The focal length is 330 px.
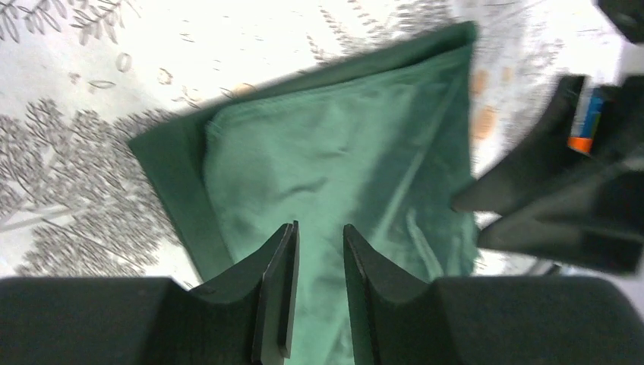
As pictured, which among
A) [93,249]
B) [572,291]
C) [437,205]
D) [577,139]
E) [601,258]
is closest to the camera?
[572,291]

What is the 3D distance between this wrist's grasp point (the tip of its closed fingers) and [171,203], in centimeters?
7.1

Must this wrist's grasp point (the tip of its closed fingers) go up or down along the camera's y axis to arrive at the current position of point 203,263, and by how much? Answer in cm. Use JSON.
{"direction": "down", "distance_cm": 2.2}

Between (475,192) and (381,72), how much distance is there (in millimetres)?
112

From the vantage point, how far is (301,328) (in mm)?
218

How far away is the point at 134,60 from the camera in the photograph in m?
0.134

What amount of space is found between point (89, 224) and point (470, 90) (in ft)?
0.880

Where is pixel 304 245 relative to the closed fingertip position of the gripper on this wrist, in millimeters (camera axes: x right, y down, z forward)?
(-10, 19, 60)

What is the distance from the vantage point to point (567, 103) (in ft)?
0.709

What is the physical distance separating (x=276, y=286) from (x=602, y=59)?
0.539m

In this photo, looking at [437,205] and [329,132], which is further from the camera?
[437,205]

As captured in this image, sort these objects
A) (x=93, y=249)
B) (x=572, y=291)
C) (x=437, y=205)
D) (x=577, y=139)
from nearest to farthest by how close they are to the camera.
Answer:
(x=572, y=291) < (x=93, y=249) < (x=577, y=139) < (x=437, y=205)

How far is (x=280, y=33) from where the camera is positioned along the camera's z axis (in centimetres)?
16.8

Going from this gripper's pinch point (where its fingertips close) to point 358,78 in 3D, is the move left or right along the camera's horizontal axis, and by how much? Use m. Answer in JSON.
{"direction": "right", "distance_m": 0.023}

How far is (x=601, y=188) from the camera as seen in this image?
0.171 meters

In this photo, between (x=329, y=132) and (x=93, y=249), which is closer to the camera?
(x=93, y=249)

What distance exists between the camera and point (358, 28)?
0.638 feet

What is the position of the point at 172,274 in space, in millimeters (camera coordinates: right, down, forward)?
(-77, 45, 165)

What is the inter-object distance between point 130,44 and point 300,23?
83mm

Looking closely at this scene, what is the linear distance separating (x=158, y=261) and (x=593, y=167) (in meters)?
0.225

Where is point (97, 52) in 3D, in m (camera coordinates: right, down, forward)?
(-0.089, -0.053, 0.127)

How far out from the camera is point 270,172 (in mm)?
184

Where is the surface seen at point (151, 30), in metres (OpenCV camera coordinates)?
(-0.072, -0.065, 0.135)

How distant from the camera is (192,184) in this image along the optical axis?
157 millimetres

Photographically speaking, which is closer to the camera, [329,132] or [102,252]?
[102,252]

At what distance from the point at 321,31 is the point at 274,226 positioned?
113mm

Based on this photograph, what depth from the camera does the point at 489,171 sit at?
0.773 feet
